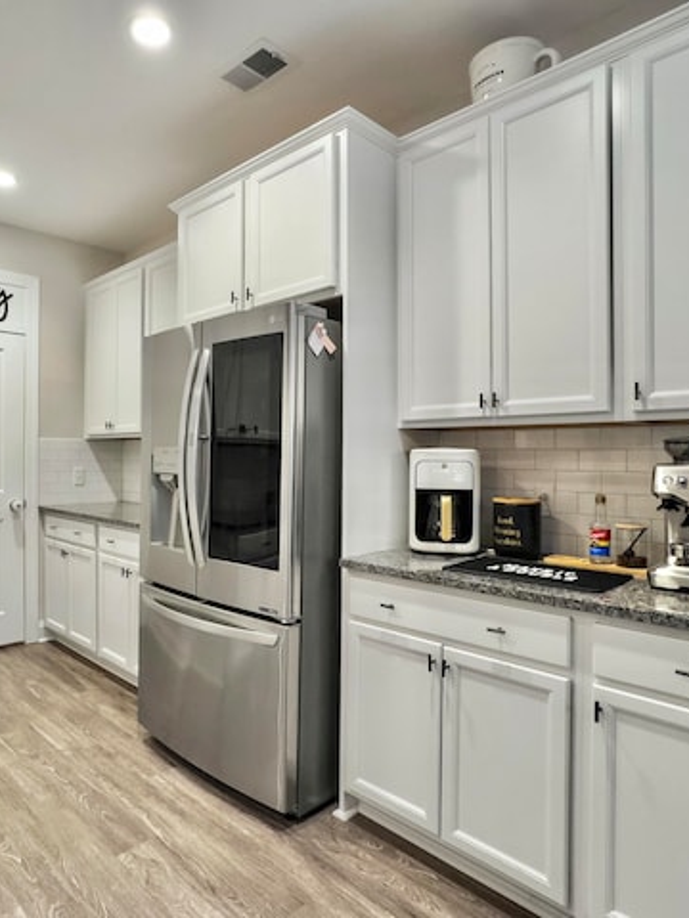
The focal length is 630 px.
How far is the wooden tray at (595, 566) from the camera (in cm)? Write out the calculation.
Opposite edges: (543, 557), (647, 573)
True span ≈ 35.7 cm
Span in pixels = √((647 − 543)² + (573 − 557)²) = 105 px
Distance = focal length × true span / span in pixels = 630 × 35.7 / 105 = 214.2 cm
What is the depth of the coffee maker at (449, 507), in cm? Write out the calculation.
Opposite edges: (444, 448), (444, 554)
True span ≈ 39.1 cm
Span in pixels = 554 − 448 = 106 px
Distance = focal length × true span / span in pixels = 630 × 39.1 / 106 = 232.4 cm
